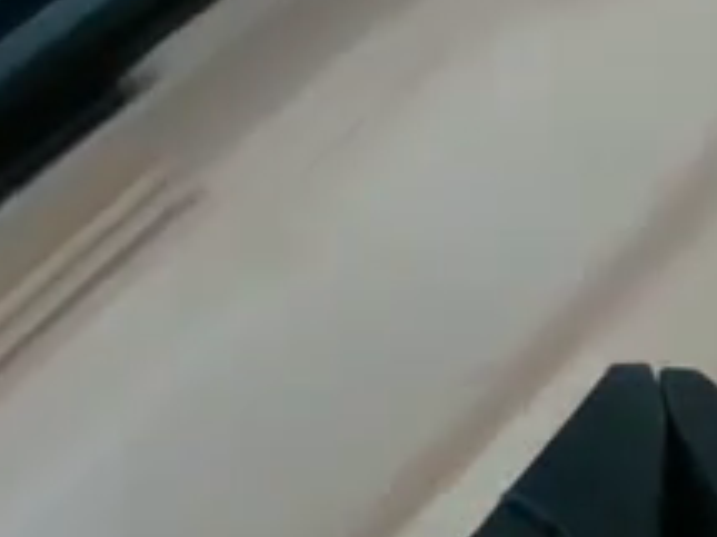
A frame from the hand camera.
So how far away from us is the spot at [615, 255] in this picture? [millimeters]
Around 188 mm

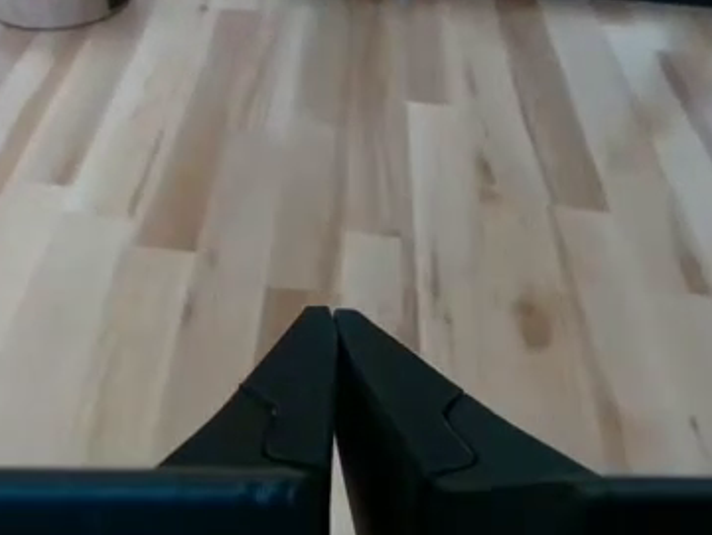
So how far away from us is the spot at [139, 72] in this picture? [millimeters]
Around 489 mm

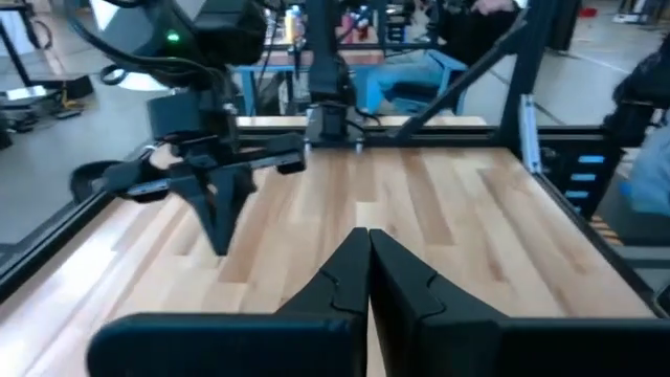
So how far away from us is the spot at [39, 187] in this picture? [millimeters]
Around 2311 mm

